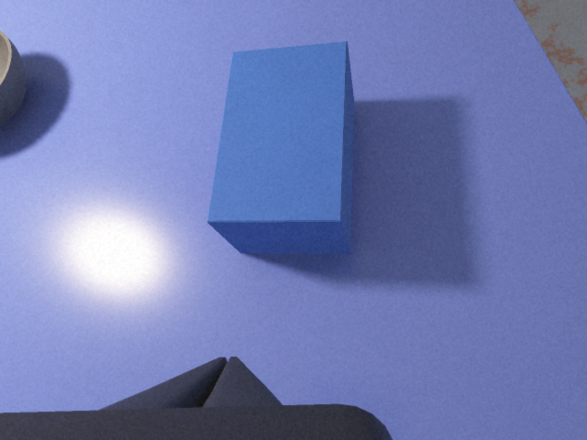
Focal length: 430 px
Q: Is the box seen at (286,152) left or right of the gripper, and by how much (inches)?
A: 0.7 right
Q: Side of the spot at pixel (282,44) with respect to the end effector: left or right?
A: right
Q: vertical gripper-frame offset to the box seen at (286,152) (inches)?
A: 3.6 up
